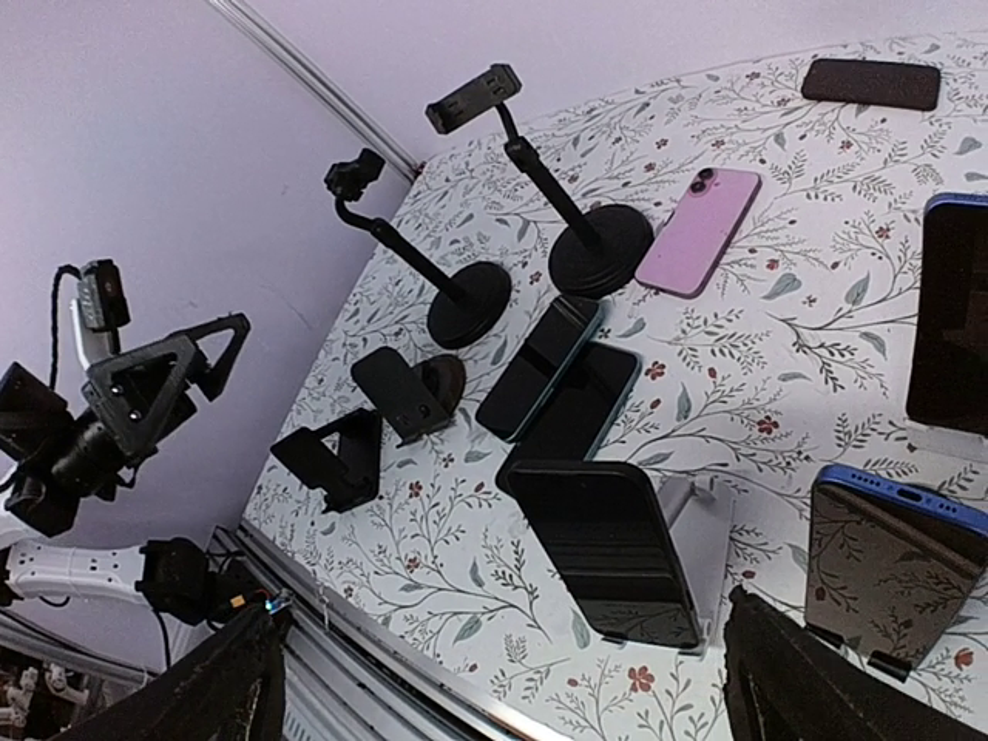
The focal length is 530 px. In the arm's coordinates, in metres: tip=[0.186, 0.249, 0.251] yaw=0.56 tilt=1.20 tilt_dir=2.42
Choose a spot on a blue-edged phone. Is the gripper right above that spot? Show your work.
Blue-edged phone: at (920, 500)
Where the gripper would land: (753, 663)
Offset right in the image ≈ 0.093 m
Offset up in the image ≈ 0.024 m
Image right, in the arm's axes = (cos(yaw), sin(yaw)) = (cos(0.56), sin(0.56)) = (0.847, 0.531)
Image up, in the arm's axes = (-sin(yaw), cos(yaw)) = (-0.531, 0.847)
Move = offset right × image right + offset up × image up = 0.093 × (0.847, 0.531) + 0.024 × (-0.531, 0.847) = (0.066, 0.070) m
New position = tip + move = (0.186, 0.249) + (0.066, 0.070) = (0.252, 0.319) m
Distance to move = √(0.066² + 0.070²) = 0.096 m
Lined up (within 0.02 m)? 0.096 ≥ 0.02, so no
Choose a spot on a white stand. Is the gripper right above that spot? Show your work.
White stand: at (698, 513)
Where the gripper would land: (753, 663)
Offset right in the image ≈ -0.017 m
Offset up in the image ≈ 0.104 m
Image right, in the arm's axes = (cos(yaw), sin(yaw)) = (cos(0.56), sin(0.56)) = (0.847, 0.531)
Image up, in the arm's axes = (-sin(yaw), cos(yaw)) = (-0.531, 0.847)
Move = offset right × image right + offset up × image up = -0.017 × (0.847, 0.531) + 0.104 × (-0.531, 0.847) = (-0.070, 0.079) m
New position = tip + move = (0.186, 0.249) + (-0.070, 0.079) = (0.116, 0.328) m
Distance to move = √((-0.070)² + 0.079²) = 0.106 m
Lined up (within 0.02 m)? 0.106 ≥ 0.02, so no
